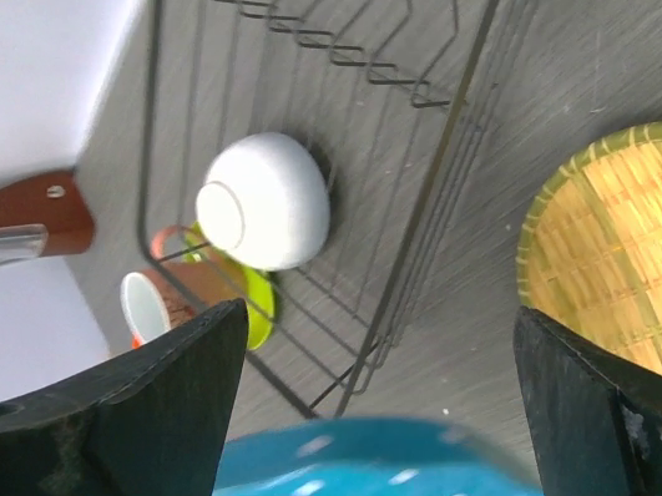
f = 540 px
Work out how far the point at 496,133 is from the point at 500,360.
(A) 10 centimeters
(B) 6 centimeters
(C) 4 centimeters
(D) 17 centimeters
D

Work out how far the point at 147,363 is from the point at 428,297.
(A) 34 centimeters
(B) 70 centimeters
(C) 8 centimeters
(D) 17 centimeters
A

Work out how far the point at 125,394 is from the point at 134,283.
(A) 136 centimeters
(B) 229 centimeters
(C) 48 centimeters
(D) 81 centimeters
C

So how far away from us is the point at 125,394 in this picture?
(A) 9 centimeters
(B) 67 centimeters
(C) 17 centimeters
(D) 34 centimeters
A

